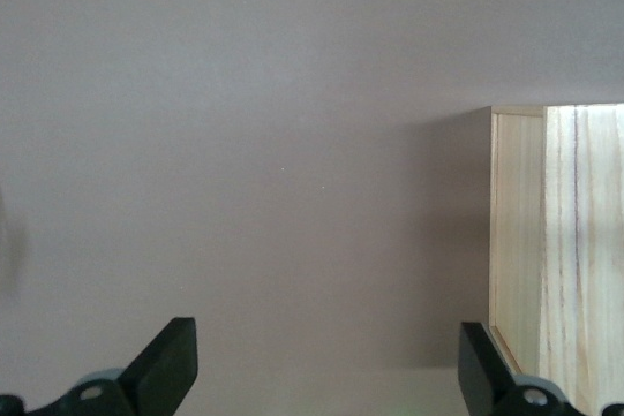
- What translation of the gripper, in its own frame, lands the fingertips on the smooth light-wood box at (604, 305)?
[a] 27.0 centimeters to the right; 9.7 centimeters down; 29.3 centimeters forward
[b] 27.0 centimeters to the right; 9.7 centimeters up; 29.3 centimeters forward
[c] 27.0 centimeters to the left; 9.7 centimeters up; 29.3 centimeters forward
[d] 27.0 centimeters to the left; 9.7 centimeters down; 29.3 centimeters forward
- a
